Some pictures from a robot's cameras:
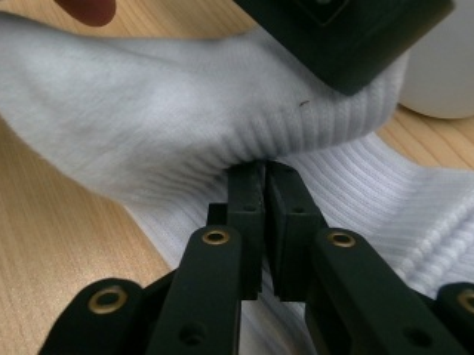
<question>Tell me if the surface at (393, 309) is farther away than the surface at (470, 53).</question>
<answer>Nope</answer>
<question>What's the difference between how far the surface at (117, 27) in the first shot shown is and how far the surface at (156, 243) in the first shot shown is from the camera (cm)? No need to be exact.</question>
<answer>7</answer>
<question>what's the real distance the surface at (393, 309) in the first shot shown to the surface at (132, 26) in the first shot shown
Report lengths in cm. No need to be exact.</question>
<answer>18</answer>
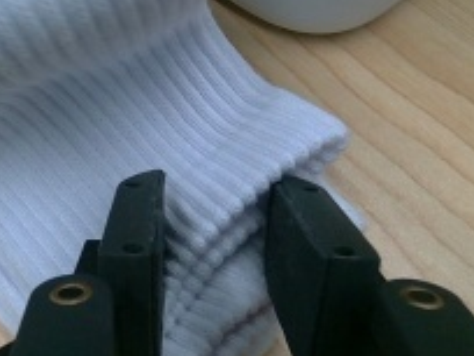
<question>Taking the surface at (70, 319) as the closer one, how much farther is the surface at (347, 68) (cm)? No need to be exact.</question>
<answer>9</answer>
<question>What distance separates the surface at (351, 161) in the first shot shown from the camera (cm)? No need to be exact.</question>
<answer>12</answer>
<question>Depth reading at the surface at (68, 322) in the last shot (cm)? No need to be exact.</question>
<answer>6</answer>
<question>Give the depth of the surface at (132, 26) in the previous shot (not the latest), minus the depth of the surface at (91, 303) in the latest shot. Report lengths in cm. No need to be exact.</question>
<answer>11</answer>
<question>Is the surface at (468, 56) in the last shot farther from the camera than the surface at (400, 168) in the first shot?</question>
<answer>Yep</answer>
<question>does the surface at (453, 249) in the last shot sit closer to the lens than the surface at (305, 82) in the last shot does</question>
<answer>Yep</answer>
